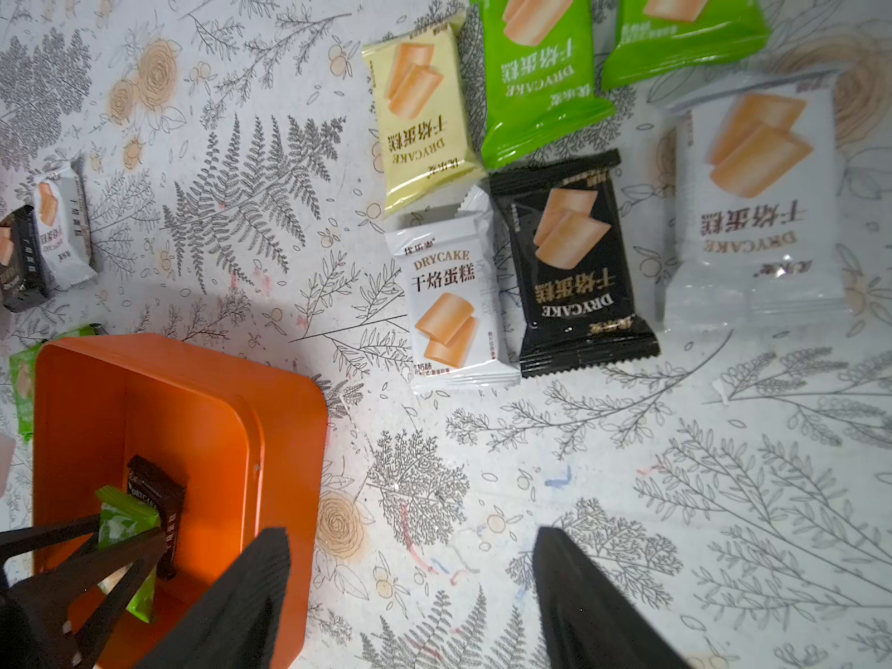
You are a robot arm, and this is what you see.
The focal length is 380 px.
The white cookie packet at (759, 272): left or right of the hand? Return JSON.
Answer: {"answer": "right"}
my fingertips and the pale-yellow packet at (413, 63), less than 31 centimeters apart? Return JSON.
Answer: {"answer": true}
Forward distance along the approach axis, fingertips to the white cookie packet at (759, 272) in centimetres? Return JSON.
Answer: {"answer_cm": 7.1}
